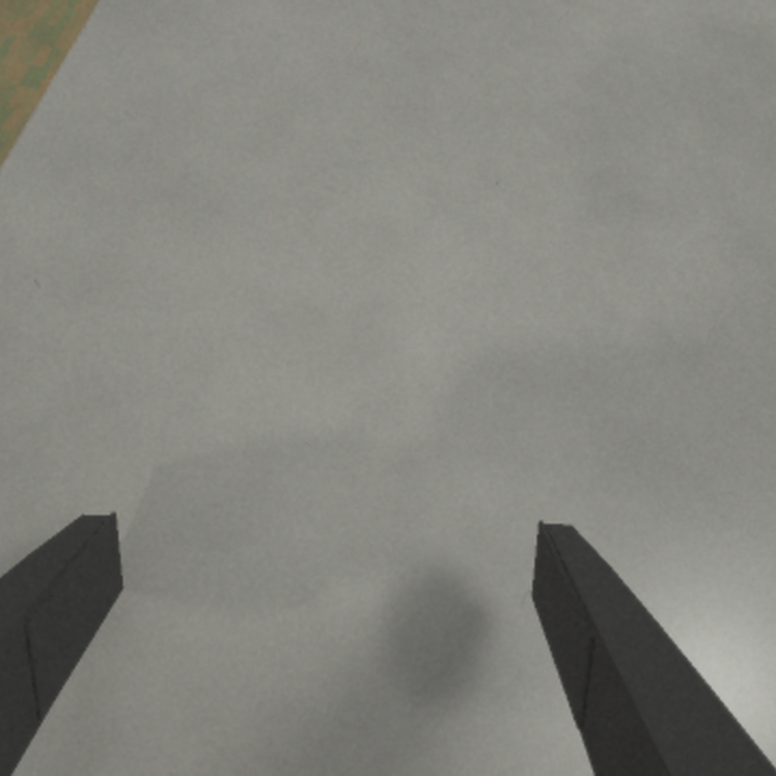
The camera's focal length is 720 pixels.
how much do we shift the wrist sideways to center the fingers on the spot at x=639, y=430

6.6 centimetres to the right

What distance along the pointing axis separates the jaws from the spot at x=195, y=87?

Around 9.4 centimetres

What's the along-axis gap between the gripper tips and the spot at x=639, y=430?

Around 4.0 centimetres

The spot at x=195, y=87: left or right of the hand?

Left

